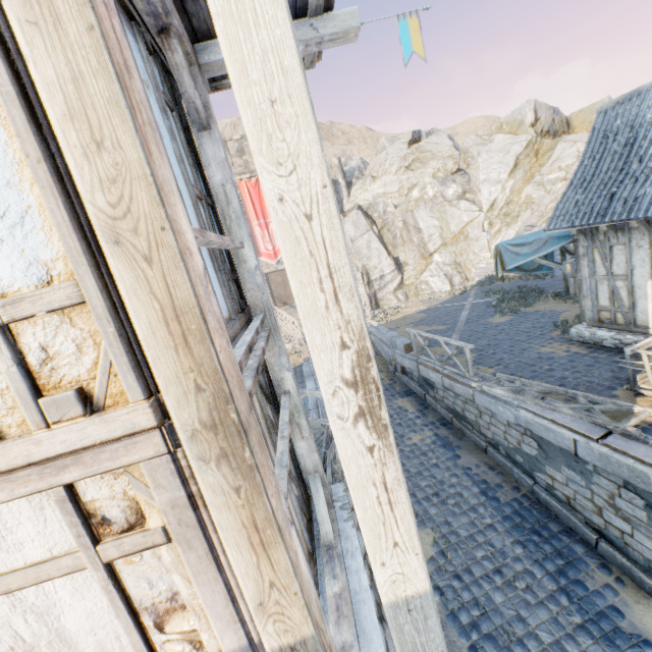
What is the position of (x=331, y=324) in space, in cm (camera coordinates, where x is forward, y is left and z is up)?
(131, -2, 1)

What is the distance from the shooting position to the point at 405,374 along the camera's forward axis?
1277 cm

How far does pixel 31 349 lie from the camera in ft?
4.56

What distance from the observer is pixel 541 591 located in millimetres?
6027

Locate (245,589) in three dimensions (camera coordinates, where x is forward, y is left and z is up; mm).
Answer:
(1499, 372, -1211)

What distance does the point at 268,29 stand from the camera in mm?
1096

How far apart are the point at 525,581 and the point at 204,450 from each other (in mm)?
7821

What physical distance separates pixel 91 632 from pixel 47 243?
6.39 ft

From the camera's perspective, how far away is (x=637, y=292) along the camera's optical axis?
8320 millimetres

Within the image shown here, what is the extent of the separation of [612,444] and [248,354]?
21.7 ft

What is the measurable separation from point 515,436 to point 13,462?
29.3 feet

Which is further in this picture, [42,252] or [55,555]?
[55,555]

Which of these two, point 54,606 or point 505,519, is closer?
point 54,606

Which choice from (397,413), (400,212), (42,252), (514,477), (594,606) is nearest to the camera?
(42,252)

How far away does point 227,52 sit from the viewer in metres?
1.10

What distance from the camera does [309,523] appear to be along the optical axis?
4.45 metres

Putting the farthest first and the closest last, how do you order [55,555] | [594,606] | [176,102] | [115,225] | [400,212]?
1. [400,212]
2. [594,606]
3. [176,102]
4. [55,555]
5. [115,225]

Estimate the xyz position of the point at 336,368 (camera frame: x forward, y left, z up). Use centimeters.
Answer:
(135, -4, -18)

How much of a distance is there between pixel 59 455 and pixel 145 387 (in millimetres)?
476

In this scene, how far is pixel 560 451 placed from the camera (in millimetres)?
6660

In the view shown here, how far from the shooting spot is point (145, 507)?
5.10 ft

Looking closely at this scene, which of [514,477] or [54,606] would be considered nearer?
[54,606]

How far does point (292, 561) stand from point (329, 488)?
3589 mm
